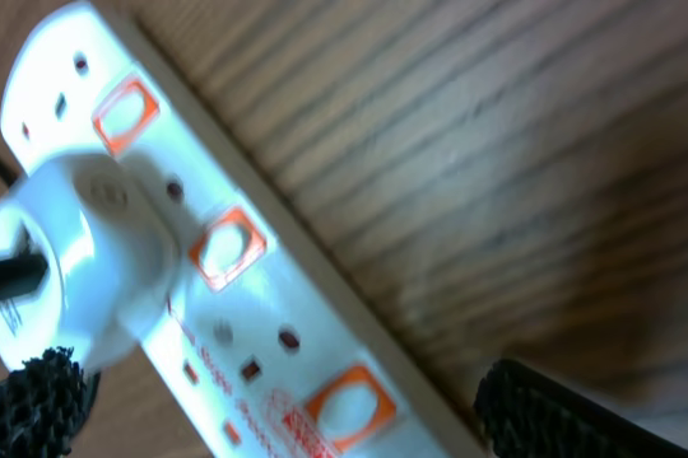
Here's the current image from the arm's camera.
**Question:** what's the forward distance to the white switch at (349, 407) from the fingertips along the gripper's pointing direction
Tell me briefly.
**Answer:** Looks like 0.6 cm.

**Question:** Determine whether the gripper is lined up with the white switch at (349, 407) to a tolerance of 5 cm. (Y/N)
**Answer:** Y

